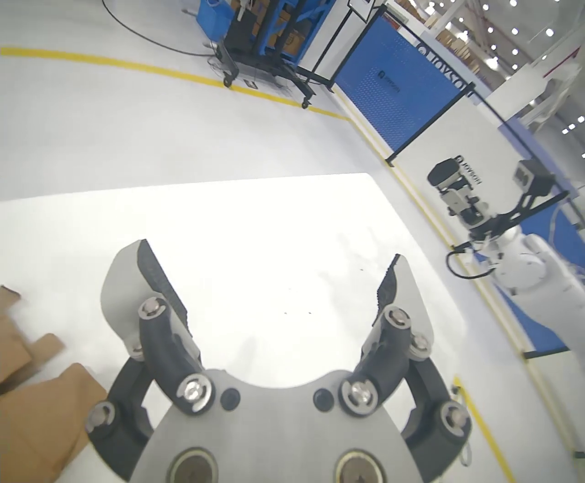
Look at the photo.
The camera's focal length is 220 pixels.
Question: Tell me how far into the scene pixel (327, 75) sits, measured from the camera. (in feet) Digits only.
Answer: 10.2

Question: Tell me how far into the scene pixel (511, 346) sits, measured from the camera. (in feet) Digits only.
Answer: 7.0

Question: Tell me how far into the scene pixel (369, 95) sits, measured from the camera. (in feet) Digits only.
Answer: 9.4

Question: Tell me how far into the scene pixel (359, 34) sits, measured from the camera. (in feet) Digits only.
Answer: 8.9

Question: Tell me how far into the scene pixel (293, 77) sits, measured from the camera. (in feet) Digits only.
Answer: 7.3

